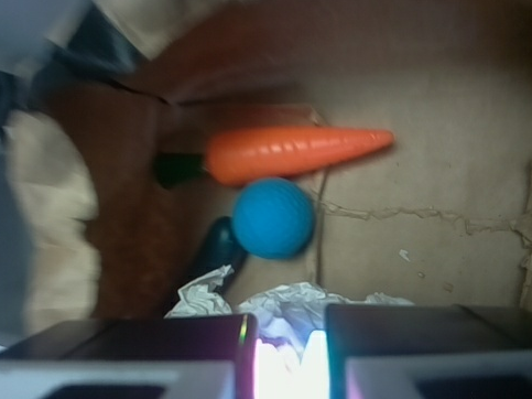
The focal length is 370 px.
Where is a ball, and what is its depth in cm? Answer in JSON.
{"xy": [273, 218], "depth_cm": 16.5}
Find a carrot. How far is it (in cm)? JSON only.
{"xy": [299, 153], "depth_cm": 17.6}
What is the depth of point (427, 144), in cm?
17.9
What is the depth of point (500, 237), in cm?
17.1
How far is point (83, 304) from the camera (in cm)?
11.3
